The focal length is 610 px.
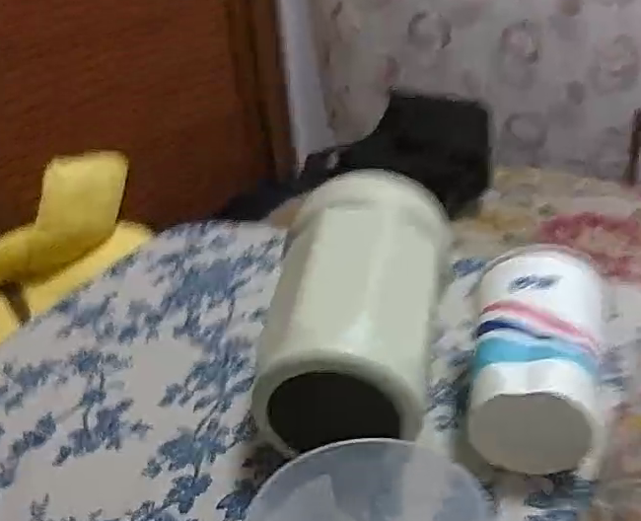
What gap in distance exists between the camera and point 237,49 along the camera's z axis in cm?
126.4

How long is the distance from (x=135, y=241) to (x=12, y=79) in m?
0.36

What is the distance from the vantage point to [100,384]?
0.33 metres

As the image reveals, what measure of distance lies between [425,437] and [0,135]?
0.81 meters

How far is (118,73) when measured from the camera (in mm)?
998

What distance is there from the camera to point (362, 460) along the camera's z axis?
14.1cm

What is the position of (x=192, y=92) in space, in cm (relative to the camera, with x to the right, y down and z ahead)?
(-25.5, -34.4, 117.1)

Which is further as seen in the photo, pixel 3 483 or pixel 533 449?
pixel 3 483

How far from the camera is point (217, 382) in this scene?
0.31 meters

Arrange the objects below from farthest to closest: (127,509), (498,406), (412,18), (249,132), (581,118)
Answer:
1. (412,18)
2. (581,118)
3. (249,132)
4. (127,509)
5. (498,406)

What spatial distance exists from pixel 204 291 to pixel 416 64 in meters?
1.84

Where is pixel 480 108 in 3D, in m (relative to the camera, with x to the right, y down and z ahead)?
(0.339, -0.347, 1.282)

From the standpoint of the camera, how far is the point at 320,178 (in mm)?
1301

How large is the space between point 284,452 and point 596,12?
1.90m

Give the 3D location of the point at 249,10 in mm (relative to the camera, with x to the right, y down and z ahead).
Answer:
(-160, -552, 1247)

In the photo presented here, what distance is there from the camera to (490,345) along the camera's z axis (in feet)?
0.77

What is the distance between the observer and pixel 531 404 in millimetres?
208

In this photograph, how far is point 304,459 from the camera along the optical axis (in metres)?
0.14

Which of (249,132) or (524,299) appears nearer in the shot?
(524,299)

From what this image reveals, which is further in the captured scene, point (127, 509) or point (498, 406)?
point (127, 509)

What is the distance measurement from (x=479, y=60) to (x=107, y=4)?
4.414 feet

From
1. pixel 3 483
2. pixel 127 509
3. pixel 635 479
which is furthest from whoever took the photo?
pixel 3 483

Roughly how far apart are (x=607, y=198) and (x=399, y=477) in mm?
1237
